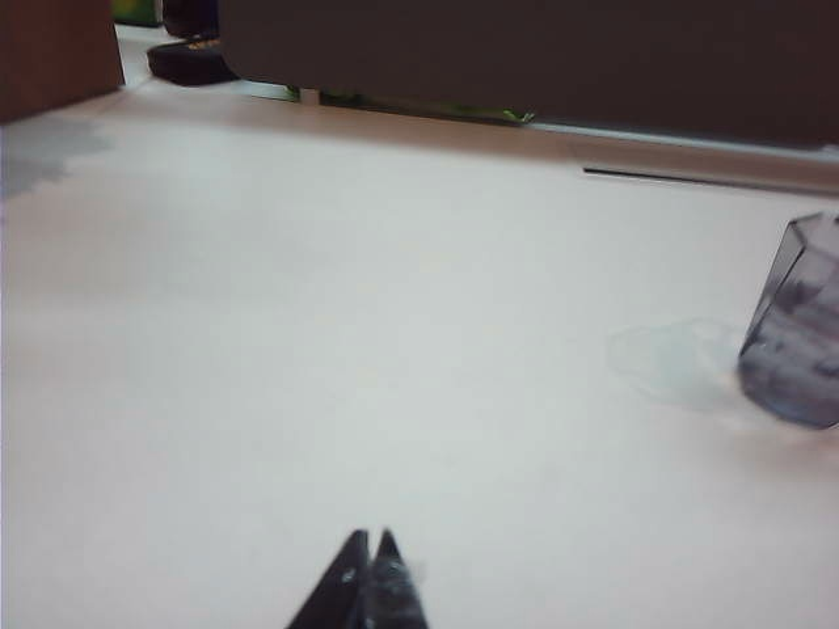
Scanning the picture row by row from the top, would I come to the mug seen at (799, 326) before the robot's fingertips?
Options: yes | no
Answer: yes
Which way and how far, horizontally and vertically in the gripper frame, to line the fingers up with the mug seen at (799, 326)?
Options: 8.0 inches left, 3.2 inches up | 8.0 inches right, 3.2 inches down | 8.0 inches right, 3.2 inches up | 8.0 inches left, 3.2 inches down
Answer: 8.0 inches right, 3.2 inches down
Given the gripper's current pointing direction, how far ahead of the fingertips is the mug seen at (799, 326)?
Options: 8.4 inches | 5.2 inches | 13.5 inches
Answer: 8.4 inches
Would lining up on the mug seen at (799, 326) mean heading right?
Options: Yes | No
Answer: Yes
